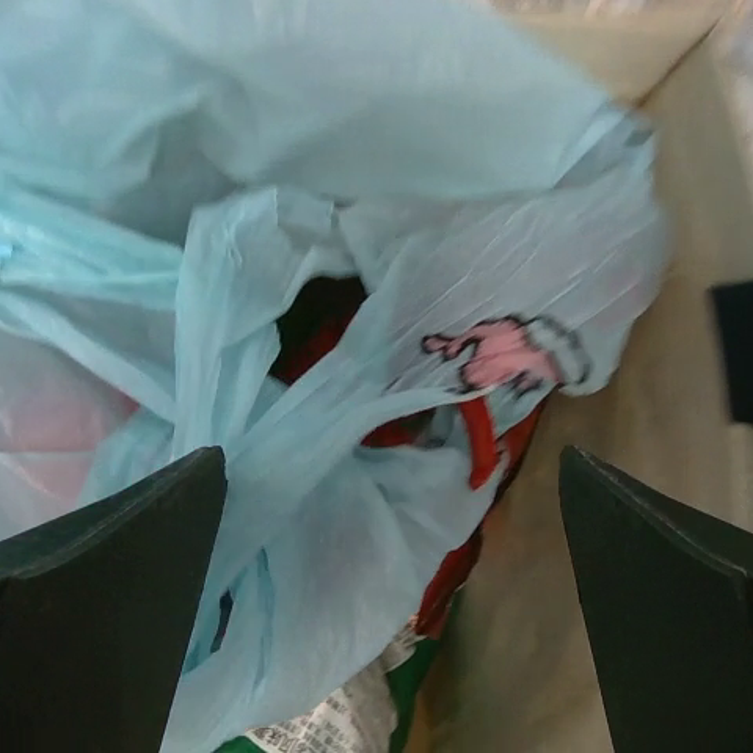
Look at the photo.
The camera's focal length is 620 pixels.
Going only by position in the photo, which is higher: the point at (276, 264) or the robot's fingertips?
the point at (276, 264)

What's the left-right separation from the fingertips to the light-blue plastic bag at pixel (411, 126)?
right: 5 mm

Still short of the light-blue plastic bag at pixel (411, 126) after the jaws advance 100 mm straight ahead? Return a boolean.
false

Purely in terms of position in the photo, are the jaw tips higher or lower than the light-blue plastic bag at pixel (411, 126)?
lower

